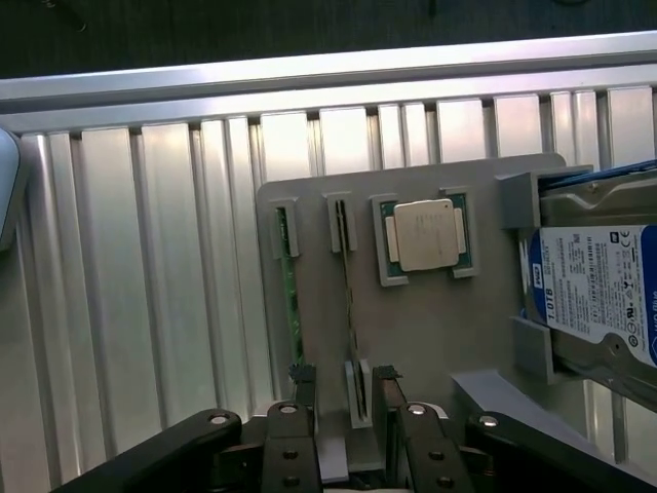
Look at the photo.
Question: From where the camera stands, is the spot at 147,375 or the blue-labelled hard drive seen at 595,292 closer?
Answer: The blue-labelled hard drive seen at 595,292, it seems.

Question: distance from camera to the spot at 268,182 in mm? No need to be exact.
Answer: Somewhere near 268 millimeters.

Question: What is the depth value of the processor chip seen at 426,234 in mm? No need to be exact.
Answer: 255 millimeters from the camera.

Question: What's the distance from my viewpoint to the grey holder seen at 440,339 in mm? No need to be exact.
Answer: The grey holder seen at 440,339 sits about 272 millimeters away.

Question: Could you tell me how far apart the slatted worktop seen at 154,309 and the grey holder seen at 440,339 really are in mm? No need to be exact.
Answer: It's about 195 millimeters.

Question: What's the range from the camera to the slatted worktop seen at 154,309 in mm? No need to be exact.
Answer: Somewhere near 274 millimeters.

